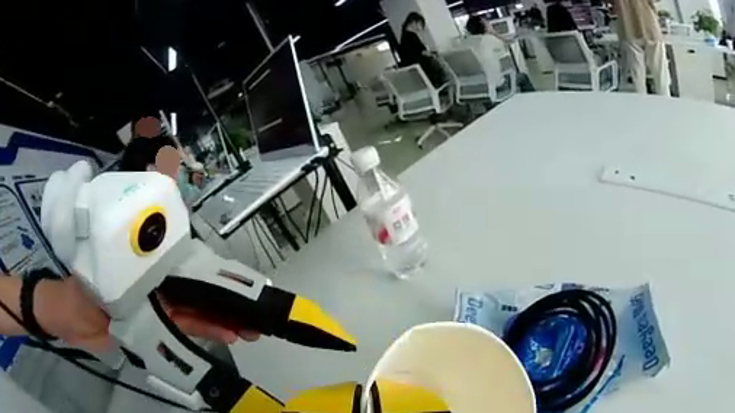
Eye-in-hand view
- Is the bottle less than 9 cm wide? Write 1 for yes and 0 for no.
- 1
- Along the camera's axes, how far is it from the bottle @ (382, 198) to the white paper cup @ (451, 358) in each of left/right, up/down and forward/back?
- right 1.0 cm, down 9.6 cm, back 22.7 cm
